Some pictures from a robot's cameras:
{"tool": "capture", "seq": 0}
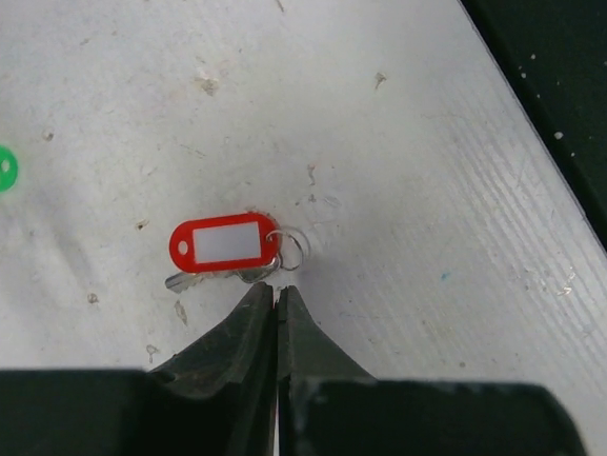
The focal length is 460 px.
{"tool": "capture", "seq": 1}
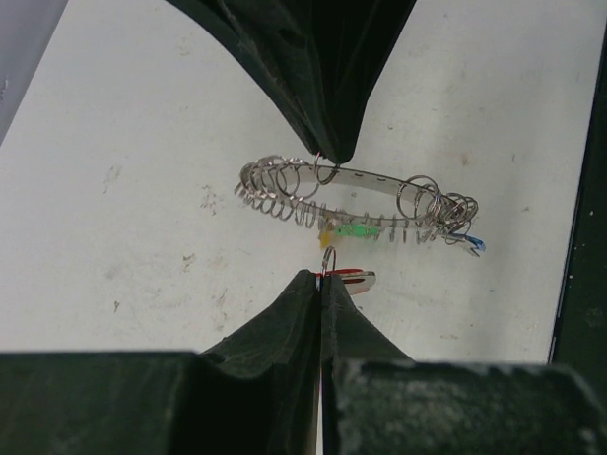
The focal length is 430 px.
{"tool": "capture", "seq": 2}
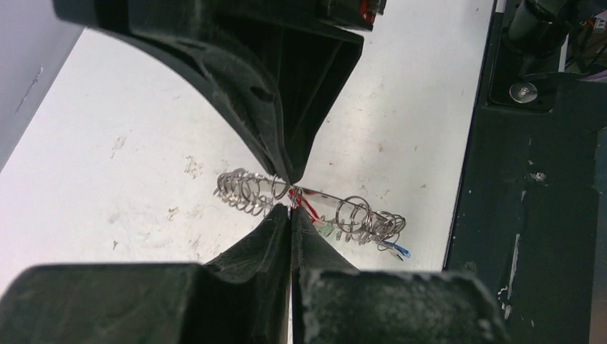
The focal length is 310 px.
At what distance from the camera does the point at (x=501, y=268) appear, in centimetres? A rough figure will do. It's 33 cm away.
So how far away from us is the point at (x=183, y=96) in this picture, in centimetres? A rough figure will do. The camera is 49 cm from the point at (x=183, y=96).
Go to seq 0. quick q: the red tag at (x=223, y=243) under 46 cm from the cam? Yes
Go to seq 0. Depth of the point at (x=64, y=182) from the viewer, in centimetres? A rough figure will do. Roughly 21 cm from the viewpoint.
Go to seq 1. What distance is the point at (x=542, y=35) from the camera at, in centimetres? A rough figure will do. I'd estimate 40 cm.
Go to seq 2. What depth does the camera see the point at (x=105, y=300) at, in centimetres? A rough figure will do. It's 3 cm away.
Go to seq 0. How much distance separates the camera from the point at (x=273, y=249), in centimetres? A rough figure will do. 18 cm from the camera.
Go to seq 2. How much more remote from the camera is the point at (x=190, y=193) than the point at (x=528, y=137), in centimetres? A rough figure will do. It's 7 cm deeper.
